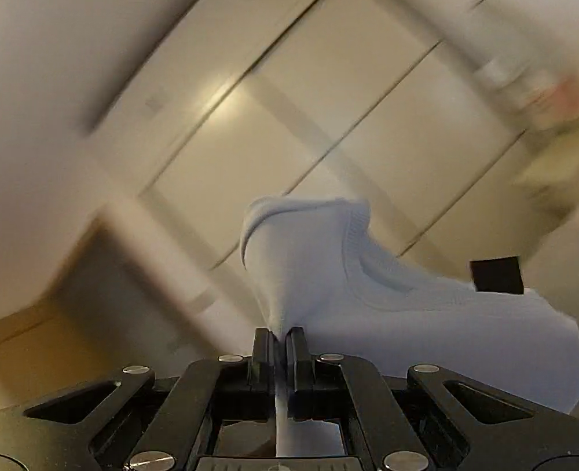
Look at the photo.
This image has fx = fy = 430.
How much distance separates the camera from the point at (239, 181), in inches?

Approximately 85.1 in.

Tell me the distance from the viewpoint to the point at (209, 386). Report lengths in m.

About 0.083 m from the camera.

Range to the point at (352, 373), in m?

0.089 m or so.

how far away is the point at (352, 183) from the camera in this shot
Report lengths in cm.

It's roughly 201.2 cm from the lens.

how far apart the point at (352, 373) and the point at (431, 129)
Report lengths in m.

About 1.967 m.

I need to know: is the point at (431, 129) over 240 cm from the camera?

No

